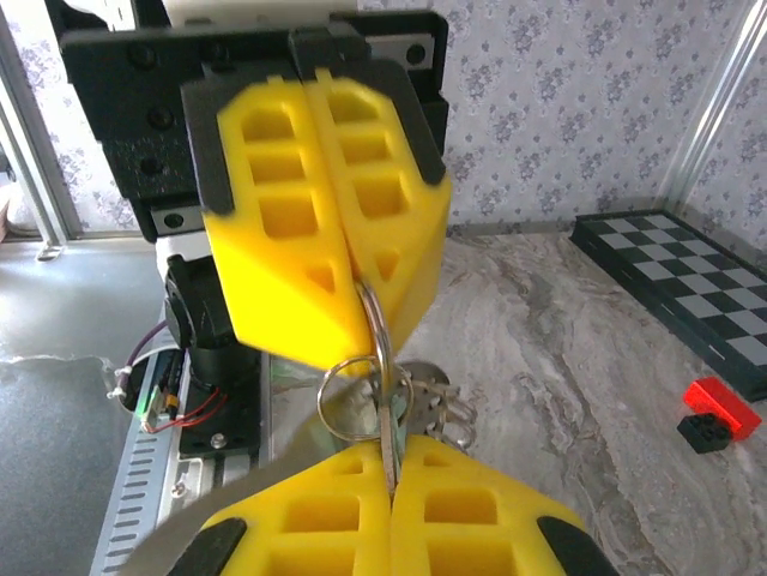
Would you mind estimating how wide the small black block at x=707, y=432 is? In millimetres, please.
41 mm.
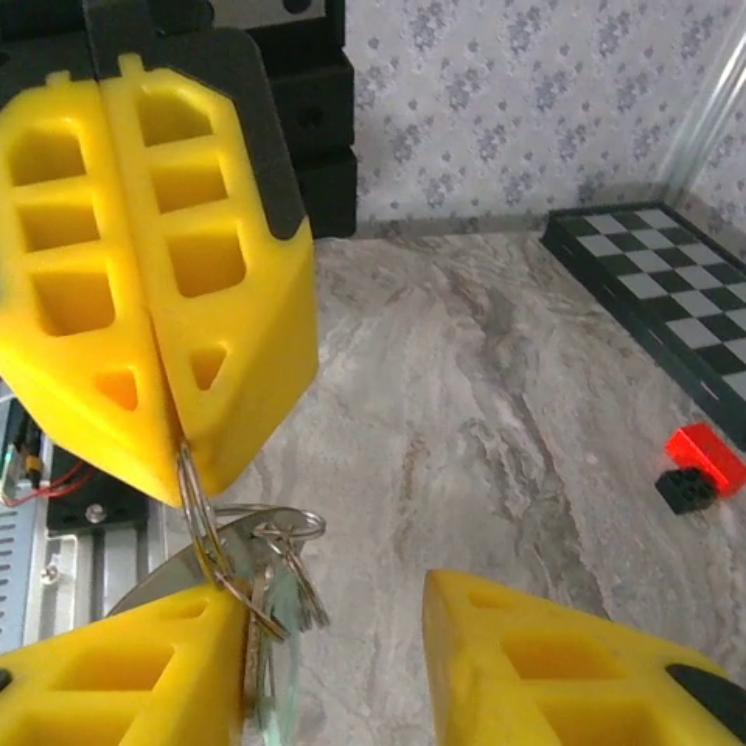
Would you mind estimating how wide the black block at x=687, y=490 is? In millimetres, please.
40 mm.
